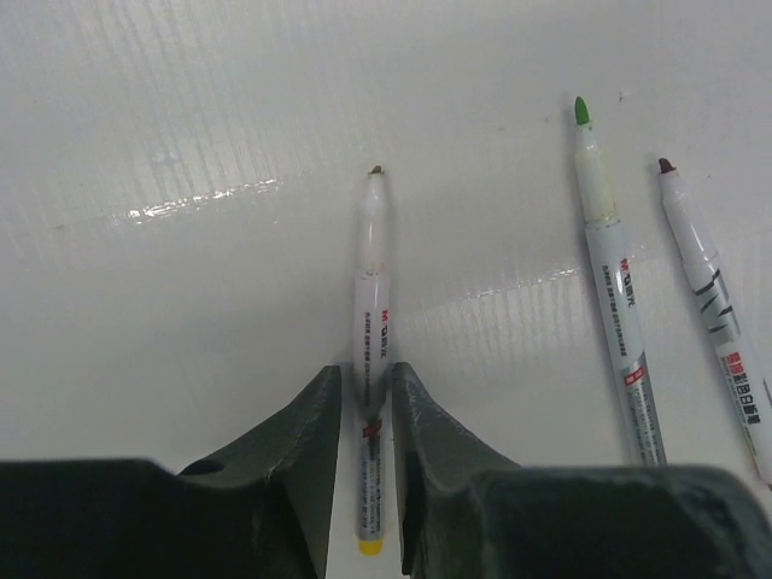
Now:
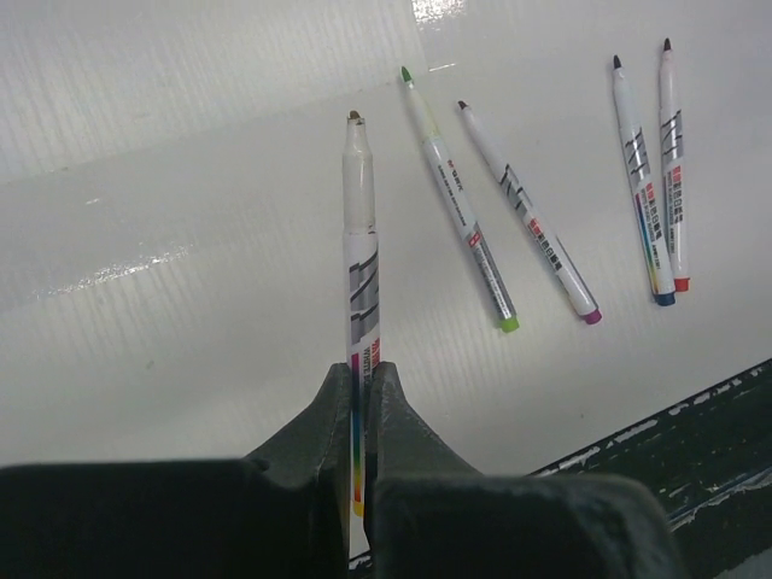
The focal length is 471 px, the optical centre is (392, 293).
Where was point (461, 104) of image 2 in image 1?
[663, 164]
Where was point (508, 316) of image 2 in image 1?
hidden
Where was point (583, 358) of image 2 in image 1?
hidden
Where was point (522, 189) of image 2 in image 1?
[731, 310]
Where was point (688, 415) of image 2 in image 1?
out of view
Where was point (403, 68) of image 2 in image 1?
[579, 99]
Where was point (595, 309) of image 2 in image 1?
out of view
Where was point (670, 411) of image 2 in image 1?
out of view
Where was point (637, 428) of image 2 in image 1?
out of view
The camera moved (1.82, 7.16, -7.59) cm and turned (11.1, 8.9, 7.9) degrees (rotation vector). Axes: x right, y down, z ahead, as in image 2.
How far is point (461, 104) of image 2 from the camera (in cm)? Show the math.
Match in image 1: (663, 164)
Lens distortion: small
Corrected for the turn = (663, 164) rotated by (-11.1, -8.9, -7.9) degrees = (553, 236)
Shift in y = 236 − 104 = 132 px
Pixels from centre = 236 − 293 = -57 px
Depth = (focal length × move down − pixels from centre × move ahead) ÷ shift = (471 × 7.16 − (-57) × (-7.59)) ÷ 132 = (3372.36 − 432.63) ÷ 132 = 2939.73 ÷ 132 = 22.3 cm
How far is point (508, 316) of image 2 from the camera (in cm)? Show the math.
Match in image 1: hidden, so can't triangulate
Depth ≈ 23.2 cm
